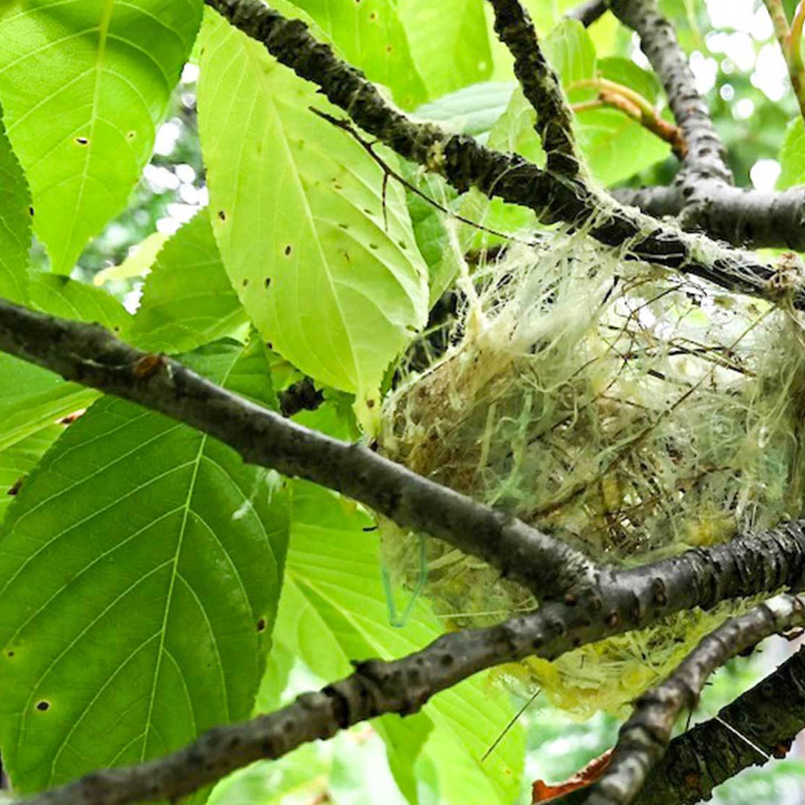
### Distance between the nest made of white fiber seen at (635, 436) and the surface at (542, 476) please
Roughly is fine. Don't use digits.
twenty-one millimetres

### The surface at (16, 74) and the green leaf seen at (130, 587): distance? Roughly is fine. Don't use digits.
one hundred ten millimetres

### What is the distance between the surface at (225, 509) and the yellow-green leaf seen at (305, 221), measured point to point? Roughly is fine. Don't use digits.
fifty-seven millimetres

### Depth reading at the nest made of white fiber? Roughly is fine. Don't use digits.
three hundred fifty-seven millimetres

